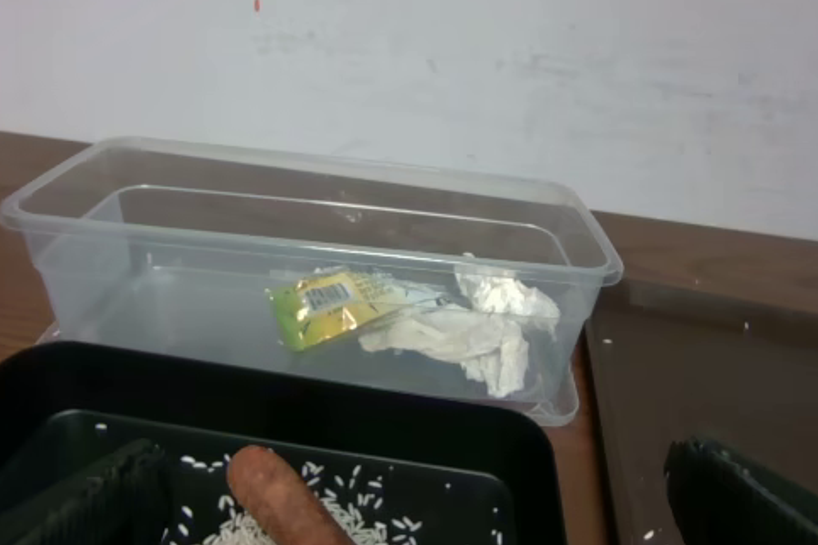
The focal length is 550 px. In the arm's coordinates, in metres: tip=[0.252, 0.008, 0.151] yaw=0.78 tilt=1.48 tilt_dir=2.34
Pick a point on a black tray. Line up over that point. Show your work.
Black tray: pixel (459, 455)
Going straight down, the gripper lands: below the image
Gap right in the image ≈ 0.045 m
Gap up in the image ≈ 0.132 m
Image right, in the arm's axes = (cos(yaw), sin(yaw)) = (cos(0.78), sin(0.78)) = (0.711, 0.703)
Image up, in the arm's axes = (-sin(yaw), cos(yaw)) = (-0.703, 0.711)
Move = gap right * image right + gap up * image up = 0.045 * (0.711, 0.703) + 0.132 * (-0.703, 0.711) = (-0.061, 0.125) m
Goal = tip + move = (0.252, 0.008) + (-0.061, 0.125) = (0.191, 0.133) m
Distance to move = sqrt((-0.061)^2 + 0.125^2) = 0.139 m
Already lined up (within 0.02 m)? 0.139 >= 0.02, so no
